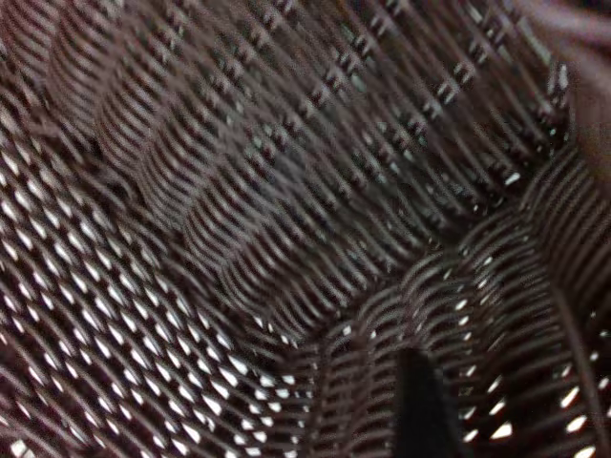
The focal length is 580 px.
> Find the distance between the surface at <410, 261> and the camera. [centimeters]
19.6 centimeters
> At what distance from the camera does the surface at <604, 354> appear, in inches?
4.9 inches
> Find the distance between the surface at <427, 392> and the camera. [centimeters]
10.5 centimeters
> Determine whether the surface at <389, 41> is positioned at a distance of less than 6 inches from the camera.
no
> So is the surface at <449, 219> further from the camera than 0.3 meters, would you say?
no
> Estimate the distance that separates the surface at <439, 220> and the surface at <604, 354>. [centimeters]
7.2 centimeters
